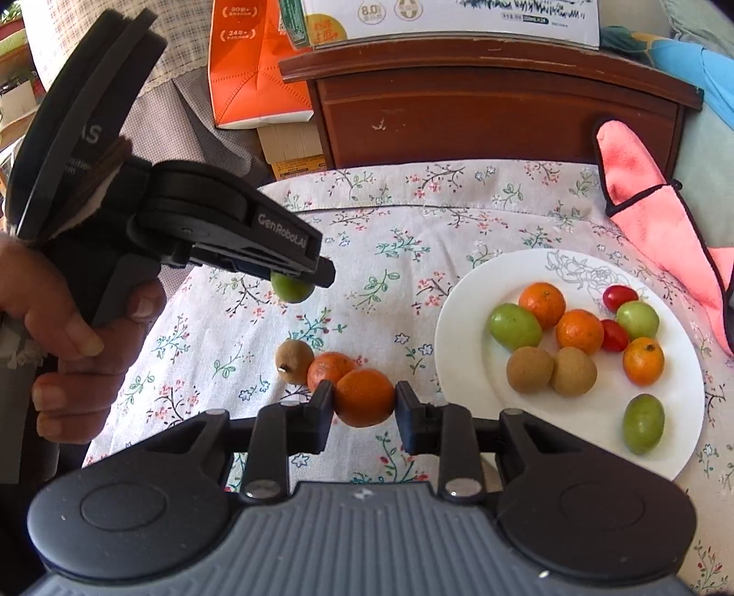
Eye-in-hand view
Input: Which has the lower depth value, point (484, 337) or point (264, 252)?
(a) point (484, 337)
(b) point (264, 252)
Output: b
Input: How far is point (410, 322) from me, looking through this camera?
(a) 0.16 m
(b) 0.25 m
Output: b
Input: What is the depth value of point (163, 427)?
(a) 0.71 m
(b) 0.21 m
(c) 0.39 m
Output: b
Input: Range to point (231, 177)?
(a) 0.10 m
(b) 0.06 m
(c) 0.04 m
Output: a
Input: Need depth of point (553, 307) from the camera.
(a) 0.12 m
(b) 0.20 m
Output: b
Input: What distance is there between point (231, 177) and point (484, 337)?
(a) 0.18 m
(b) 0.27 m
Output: a
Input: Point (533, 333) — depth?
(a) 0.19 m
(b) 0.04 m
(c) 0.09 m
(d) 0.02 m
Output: a
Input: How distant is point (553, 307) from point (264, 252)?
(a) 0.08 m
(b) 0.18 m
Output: b
